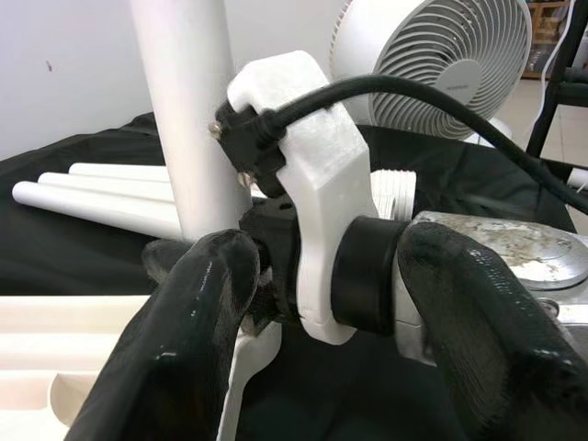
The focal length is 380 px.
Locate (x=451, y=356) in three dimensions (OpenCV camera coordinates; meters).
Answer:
(0.030, 0.027, 0.073)

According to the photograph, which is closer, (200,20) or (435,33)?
(200,20)

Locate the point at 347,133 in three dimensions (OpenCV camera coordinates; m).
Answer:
(0.018, -0.029, 0.128)

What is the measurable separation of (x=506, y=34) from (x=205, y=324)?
0.531m

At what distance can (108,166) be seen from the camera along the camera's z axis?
12.86 inches

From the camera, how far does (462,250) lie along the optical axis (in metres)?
0.075

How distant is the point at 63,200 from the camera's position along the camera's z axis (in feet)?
0.938

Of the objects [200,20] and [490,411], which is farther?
[200,20]

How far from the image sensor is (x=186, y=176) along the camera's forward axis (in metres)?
0.156

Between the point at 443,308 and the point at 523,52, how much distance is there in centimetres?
52.3

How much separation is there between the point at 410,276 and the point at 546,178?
11.2cm

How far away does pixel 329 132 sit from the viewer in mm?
121

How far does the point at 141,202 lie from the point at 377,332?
19.9 cm

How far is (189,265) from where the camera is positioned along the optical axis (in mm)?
74

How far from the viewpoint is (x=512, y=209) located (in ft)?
1.014

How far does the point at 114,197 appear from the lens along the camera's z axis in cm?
27.5

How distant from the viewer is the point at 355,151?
0.425ft

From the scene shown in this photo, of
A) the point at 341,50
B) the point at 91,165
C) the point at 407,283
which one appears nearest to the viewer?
the point at 407,283

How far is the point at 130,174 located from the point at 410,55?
0.339m

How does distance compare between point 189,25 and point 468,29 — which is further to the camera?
point 468,29

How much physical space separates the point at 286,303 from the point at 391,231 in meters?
0.045

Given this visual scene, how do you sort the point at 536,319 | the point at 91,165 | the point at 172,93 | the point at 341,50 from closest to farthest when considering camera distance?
the point at 536,319 < the point at 172,93 < the point at 91,165 < the point at 341,50

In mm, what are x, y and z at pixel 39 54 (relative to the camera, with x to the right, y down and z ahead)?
(-308, -198, 447)
